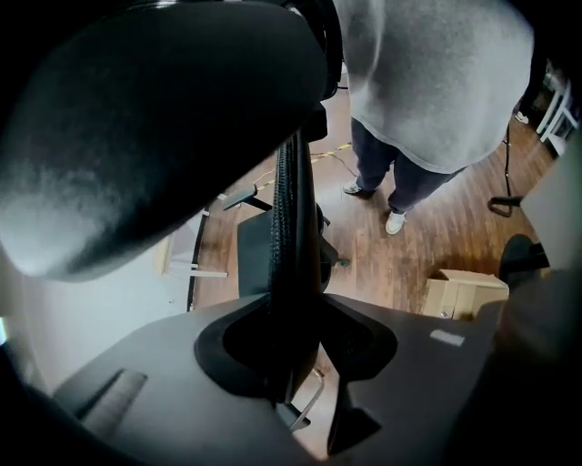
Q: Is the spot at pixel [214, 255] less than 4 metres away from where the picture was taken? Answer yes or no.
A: yes
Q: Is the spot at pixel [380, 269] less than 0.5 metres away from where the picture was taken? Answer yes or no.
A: no
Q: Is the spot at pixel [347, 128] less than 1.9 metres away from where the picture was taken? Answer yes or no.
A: yes
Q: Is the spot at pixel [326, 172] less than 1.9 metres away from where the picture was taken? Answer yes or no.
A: yes
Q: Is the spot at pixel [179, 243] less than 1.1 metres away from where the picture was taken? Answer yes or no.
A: no
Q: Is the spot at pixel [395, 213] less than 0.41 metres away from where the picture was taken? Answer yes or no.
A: no
